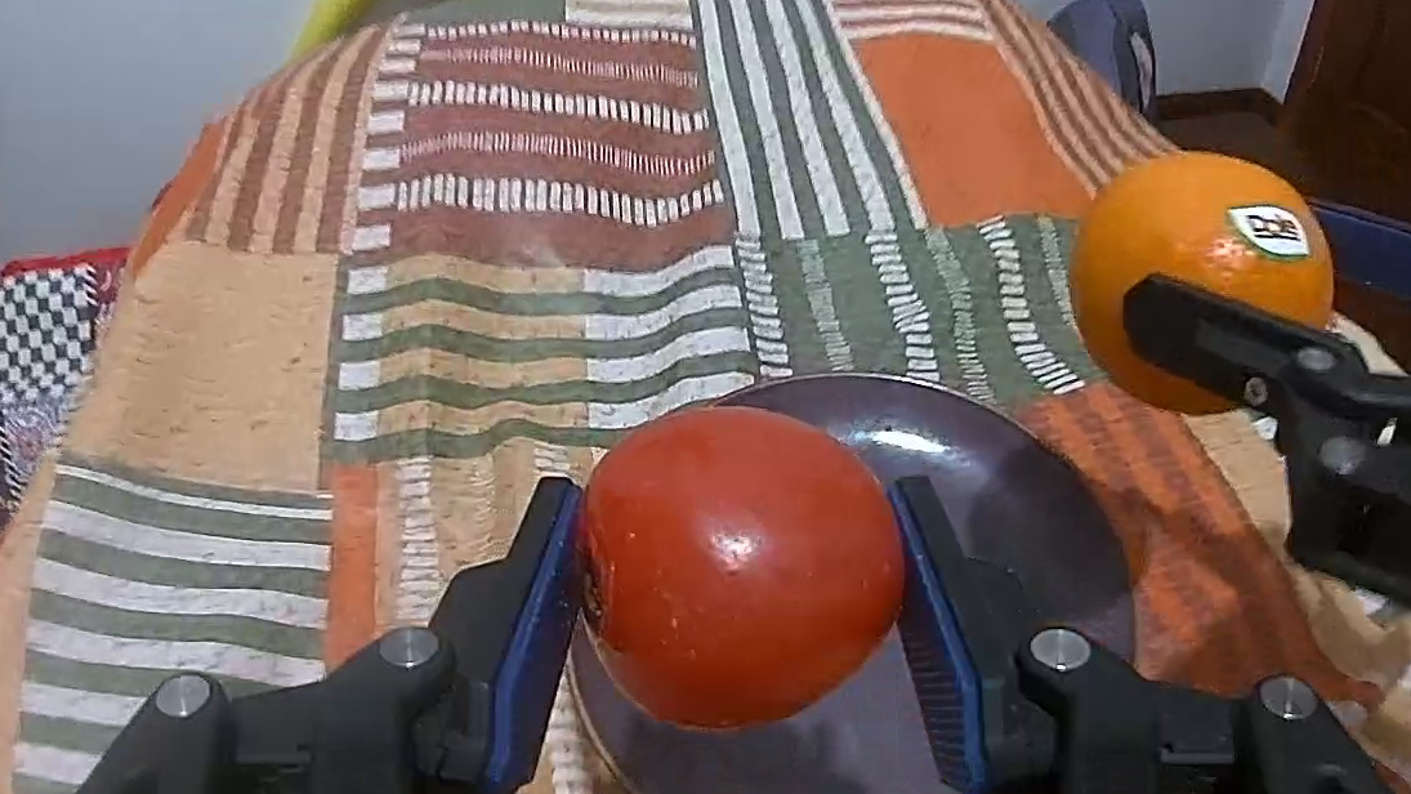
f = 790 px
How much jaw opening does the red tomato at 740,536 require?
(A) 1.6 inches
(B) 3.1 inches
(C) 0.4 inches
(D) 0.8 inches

(A)

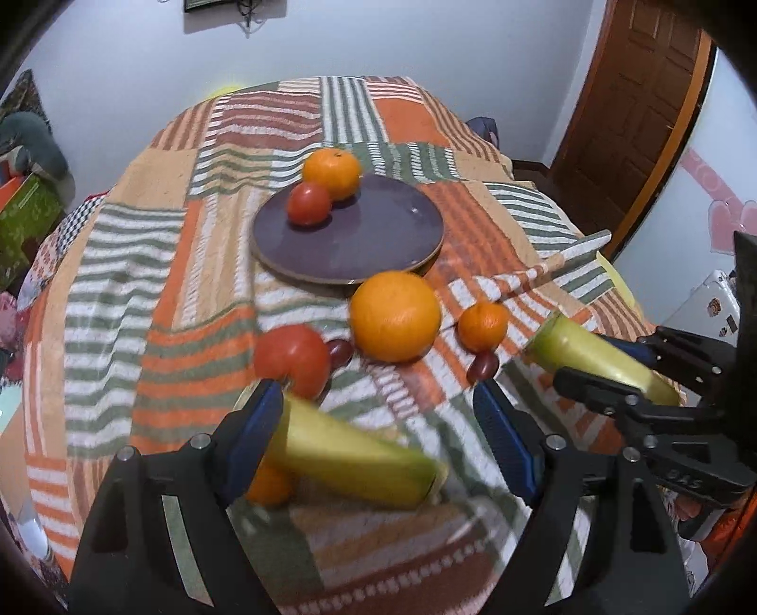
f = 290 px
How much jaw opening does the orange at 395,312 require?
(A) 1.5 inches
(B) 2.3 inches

(B)

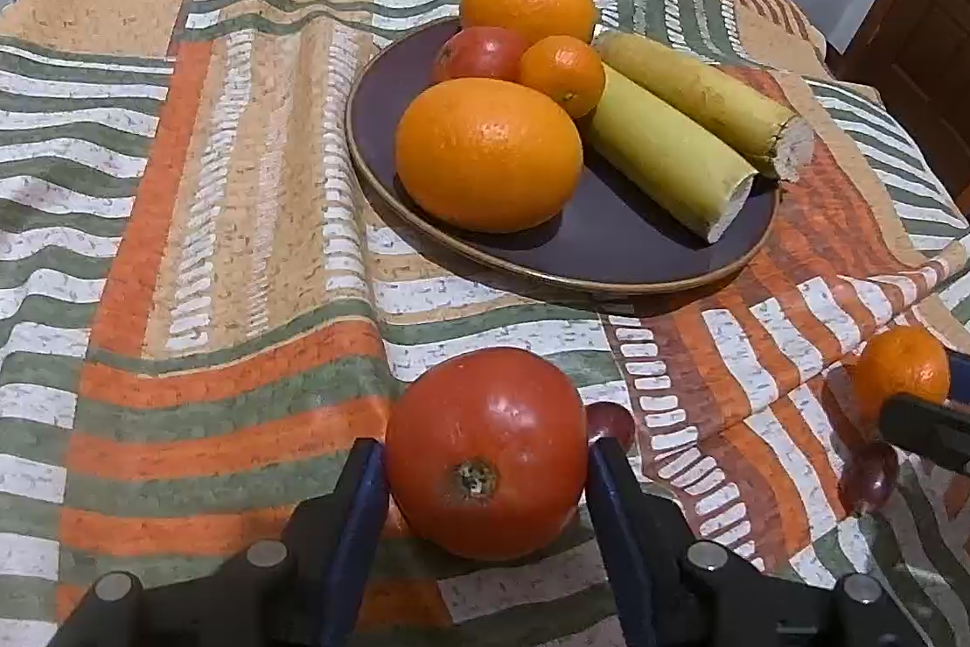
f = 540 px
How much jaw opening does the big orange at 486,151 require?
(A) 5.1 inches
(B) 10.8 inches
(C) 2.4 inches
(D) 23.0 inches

(C)

